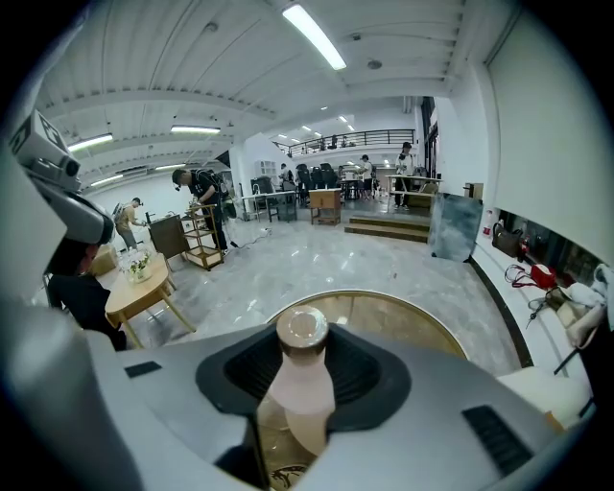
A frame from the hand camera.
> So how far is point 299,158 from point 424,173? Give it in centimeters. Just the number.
478.0
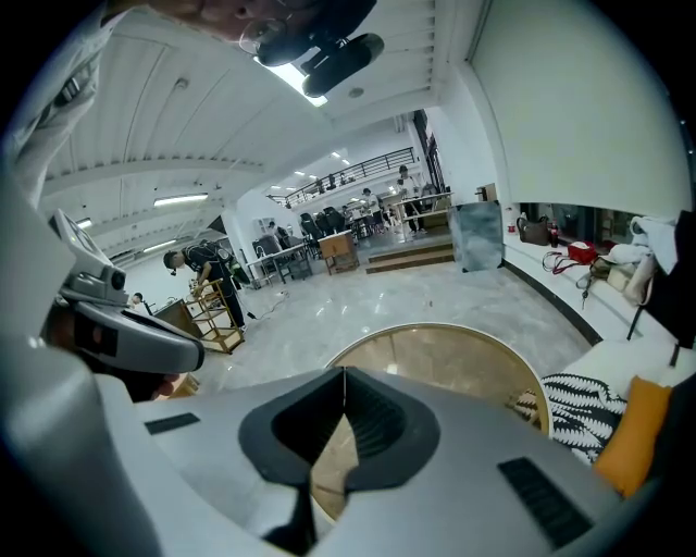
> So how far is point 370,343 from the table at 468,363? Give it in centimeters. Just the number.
34.6
